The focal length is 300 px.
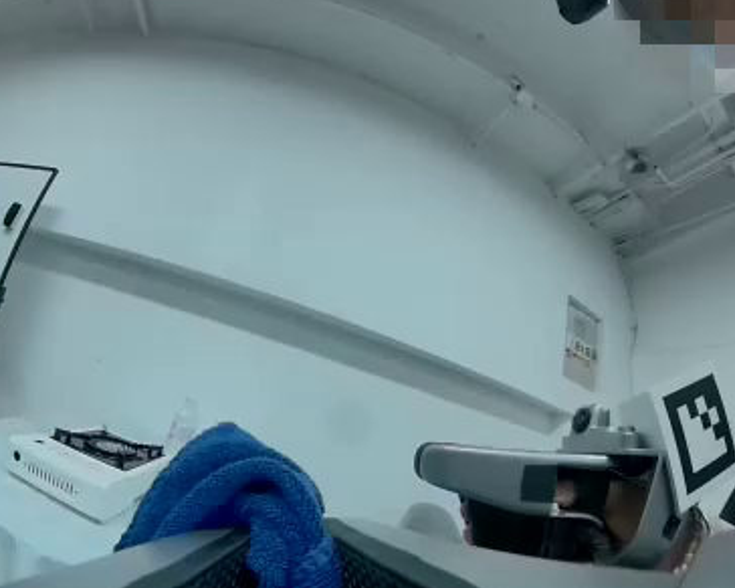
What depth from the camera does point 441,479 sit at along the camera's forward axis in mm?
152

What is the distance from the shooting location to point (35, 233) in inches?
38.44

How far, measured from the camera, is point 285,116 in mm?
1574

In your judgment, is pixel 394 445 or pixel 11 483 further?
pixel 394 445

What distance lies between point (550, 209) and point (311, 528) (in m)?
2.615

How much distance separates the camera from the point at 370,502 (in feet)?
4.155

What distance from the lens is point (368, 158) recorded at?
1670mm

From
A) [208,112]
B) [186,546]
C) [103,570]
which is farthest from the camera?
[208,112]

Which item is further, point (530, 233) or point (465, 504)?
point (530, 233)

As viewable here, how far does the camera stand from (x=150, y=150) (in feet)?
4.075

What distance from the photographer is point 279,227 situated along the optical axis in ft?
4.425

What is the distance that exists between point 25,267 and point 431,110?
8.333 ft

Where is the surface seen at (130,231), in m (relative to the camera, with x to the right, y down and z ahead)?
(-0.989, -0.331, 1.088)

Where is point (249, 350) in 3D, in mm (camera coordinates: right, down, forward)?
(-524, 242, 1278)

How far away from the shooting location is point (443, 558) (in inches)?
2.48

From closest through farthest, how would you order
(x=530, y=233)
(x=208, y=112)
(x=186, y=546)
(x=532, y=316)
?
(x=186, y=546), (x=208, y=112), (x=532, y=316), (x=530, y=233)

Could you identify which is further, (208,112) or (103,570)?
(208,112)

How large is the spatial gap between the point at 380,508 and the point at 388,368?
0.704 meters

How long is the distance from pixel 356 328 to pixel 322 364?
0.770 feet

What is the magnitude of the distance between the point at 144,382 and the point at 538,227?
2480 mm

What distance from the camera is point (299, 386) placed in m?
1.317

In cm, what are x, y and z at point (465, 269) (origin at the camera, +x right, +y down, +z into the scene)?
(51.7, -13.6, 168.6)

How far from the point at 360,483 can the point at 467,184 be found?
1.776 metres
